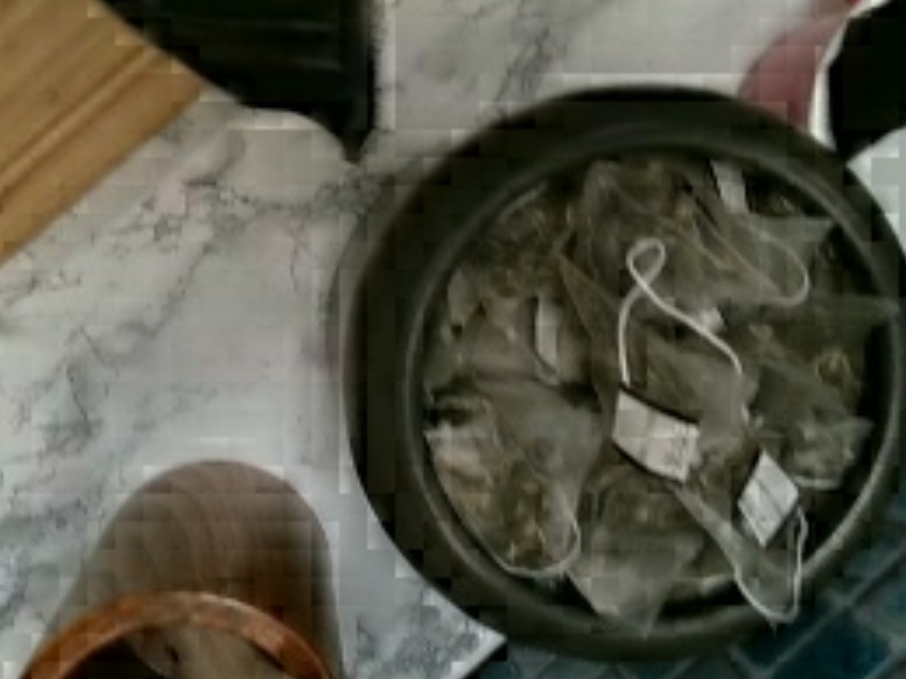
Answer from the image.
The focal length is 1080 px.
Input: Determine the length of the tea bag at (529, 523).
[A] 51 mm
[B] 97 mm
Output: A
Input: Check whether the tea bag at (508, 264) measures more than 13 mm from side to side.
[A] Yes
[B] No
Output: A
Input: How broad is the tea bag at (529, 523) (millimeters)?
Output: 23 mm.
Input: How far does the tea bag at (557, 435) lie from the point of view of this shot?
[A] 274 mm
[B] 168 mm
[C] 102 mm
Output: A
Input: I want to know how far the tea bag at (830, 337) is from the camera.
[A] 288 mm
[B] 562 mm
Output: A
